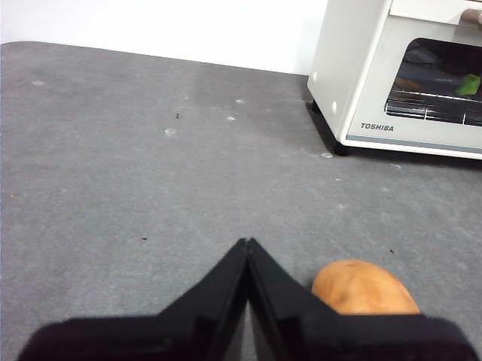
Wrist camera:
Q1. Relative move from jaws to the cap at pixel (x=468, y=83)?
A1. It needs 249 mm to the right, 38 mm up and 296 mm forward.

